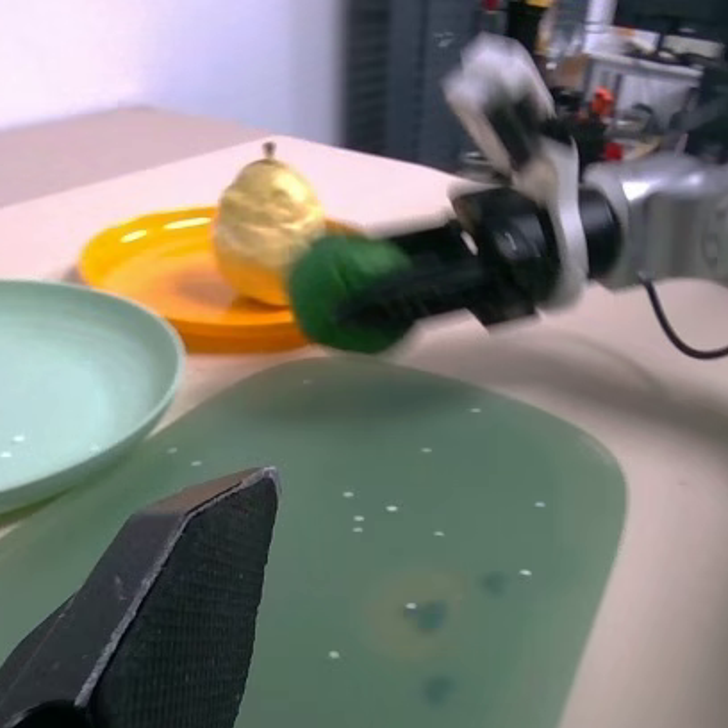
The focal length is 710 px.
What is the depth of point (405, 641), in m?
0.240
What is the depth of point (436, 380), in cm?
38.5
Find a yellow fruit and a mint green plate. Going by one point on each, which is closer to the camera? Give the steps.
Yellow fruit: at (272, 218), depth ≈ 40.1 cm
Mint green plate: at (25, 382), depth ≈ 33.9 cm
Depths: 33.9 < 40.1
Answer: mint green plate
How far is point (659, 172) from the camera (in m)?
0.349
